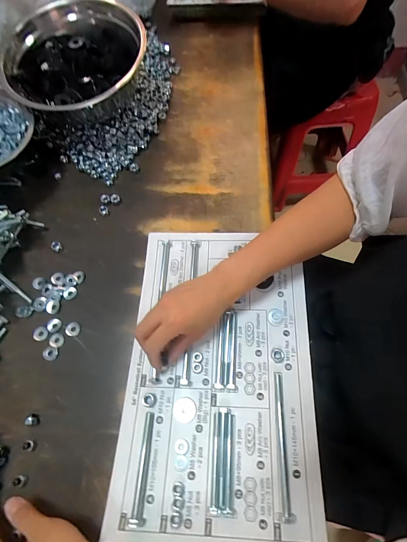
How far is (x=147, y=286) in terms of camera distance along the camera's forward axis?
437mm

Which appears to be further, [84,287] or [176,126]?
[176,126]

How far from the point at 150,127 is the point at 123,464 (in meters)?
0.574

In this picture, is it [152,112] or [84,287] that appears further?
[152,112]

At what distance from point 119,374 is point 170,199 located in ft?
0.985

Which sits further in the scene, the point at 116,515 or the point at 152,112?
the point at 152,112

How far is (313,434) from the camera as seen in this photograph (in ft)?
1.063

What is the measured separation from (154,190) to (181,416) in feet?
1.229

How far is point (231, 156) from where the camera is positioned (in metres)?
0.548

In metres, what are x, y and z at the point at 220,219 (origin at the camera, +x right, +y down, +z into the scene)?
(0.030, -0.086, 0.488)

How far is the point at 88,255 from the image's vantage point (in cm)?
47.6

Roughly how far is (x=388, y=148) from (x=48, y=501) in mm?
542

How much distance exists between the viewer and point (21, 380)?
397mm

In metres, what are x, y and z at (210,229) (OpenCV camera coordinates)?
(0.013, -0.067, 0.477)

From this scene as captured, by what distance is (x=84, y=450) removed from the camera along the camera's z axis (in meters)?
0.349

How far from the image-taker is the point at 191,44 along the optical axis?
714 mm

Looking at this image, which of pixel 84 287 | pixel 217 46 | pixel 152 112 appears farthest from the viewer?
pixel 217 46

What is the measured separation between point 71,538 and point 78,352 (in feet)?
0.679

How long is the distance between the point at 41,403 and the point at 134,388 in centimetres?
12.6

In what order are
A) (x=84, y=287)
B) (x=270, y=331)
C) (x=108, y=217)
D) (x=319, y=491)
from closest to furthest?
(x=319, y=491) < (x=270, y=331) < (x=84, y=287) < (x=108, y=217)

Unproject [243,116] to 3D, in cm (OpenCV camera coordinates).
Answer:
(8.3, -31.0, 59.5)

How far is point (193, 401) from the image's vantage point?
0.357m

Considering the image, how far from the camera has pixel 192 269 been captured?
1.461 feet
